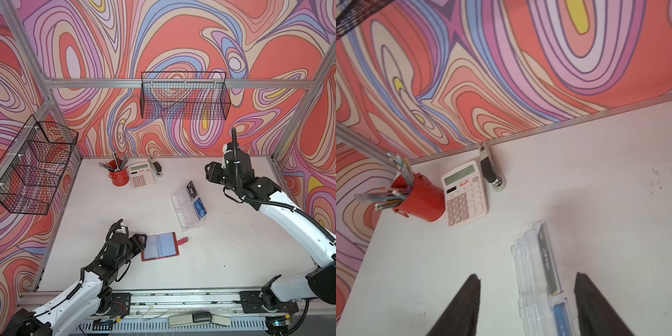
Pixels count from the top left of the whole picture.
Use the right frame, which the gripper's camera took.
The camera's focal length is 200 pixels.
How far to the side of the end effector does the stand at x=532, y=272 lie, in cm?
Right 1.8 centimeters.

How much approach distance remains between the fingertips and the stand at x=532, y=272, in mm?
199 millimeters.

